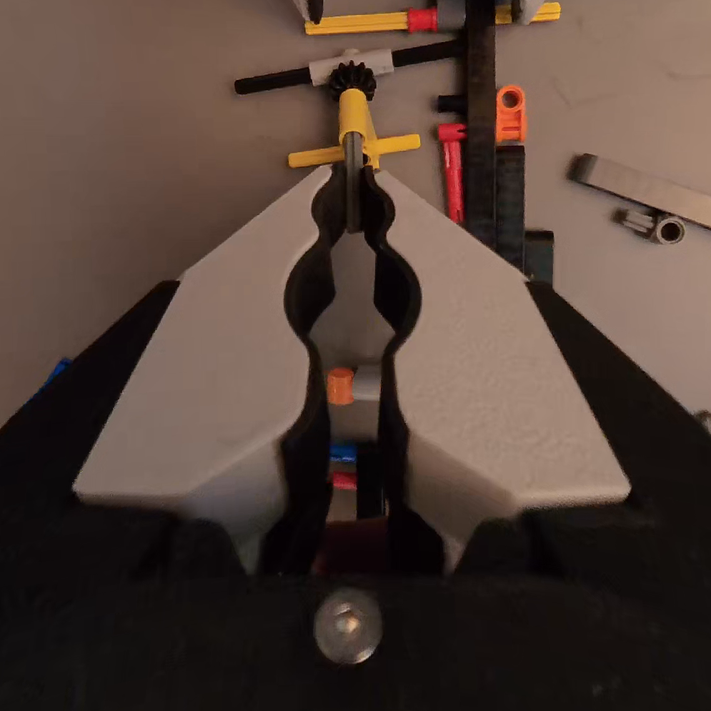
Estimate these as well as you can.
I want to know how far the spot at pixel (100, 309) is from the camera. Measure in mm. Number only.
195

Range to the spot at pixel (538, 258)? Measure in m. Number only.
0.159

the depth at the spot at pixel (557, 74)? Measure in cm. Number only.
14.9

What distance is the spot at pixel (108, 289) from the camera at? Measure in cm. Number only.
19.3

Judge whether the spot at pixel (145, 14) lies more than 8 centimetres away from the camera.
yes

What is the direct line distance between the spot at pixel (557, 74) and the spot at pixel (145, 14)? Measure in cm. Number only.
13.0

